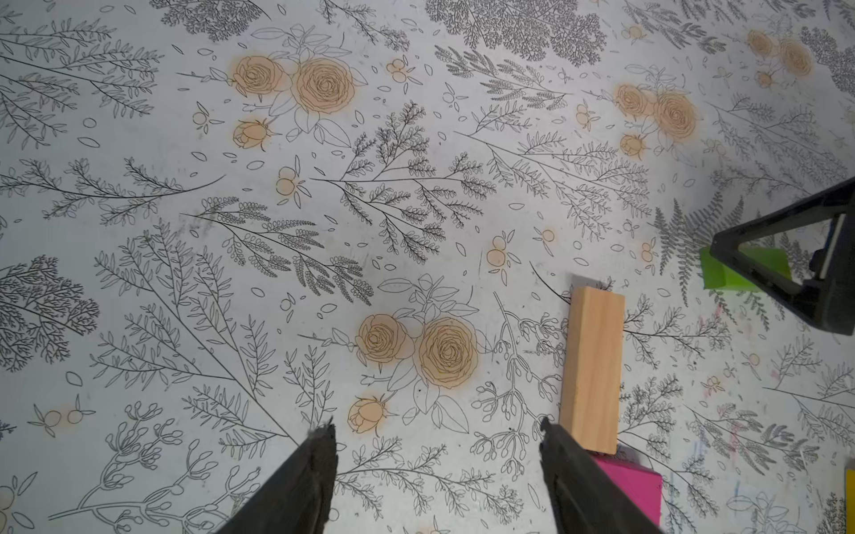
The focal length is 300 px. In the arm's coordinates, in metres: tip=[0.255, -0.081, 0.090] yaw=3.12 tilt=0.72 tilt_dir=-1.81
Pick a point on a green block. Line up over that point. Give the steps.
Green block: pixel (719, 277)
Spot straight below the gripper: (405, 396)
Error right in the picture ≈ 0.222 m
Error up in the picture ≈ 0.071 m
Picture right, in the arm's axes = (cos(yaw), sin(yaw)) = (cos(3.12), sin(3.12)) = (-1.000, 0.022)
Picture up, in the arm's axes = (-sin(yaw), cos(yaw)) = (-0.022, -1.000)
Move = error right * picture right + error up * picture up = 0.222 * (-1.000, 0.022) + 0.071 * (-0.022, -1.000) = (-0.224, -0.066) m
Goal = tip + move = (0.255, -0.081) + (-0.224, -0.066) = (0.031, -0.147) m
Length of the move = sqrt((-0.224)^2 + (-0.066)^2) = 0.234 m
Lined up before the move (within 0.02 m)? 0.234 >= 0.02, so no
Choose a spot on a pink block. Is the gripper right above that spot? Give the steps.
Pink block: pixel (639, 481)
Spot straight below the gripper: (405, 396)
Error right in the picture ≈ 0.133 m
Error up in the picture ≈ -0.044 m
Picture right, in the arm's axes = (cos(yaw), sin(yaw)) = (cos(3.12), sin(3.12)) = (-1.000, 0.022)
Picture up, in the arm's axes = (-sin(yaw), cos(yaw)) = (-0.022, -1.000)
Move = error right * picture right + error up * picture up = 0.133 * (-1.000, 0.022) + (-0.044) * (-0.022, -1.000) = (-0.132, 0.047) m
Goal = tip + move = (0.255, -0.081) + (-0.132, 0.047) = (0.123, -0.034) m
Length of the move = sqrt((-0.132)^2 + 0.047^2) = 0.140 m
Lined up (within 0.02 m)? 0.140 >= 0.02, so no
